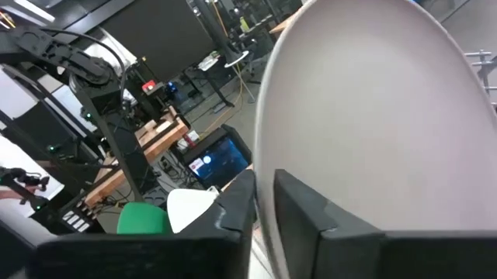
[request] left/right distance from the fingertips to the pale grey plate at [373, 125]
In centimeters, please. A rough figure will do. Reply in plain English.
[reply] Roughly 7 centimetres to the right for the pale grey plate at [373, 125].
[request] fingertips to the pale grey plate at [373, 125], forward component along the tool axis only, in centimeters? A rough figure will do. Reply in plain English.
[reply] 5 centimetres forward.
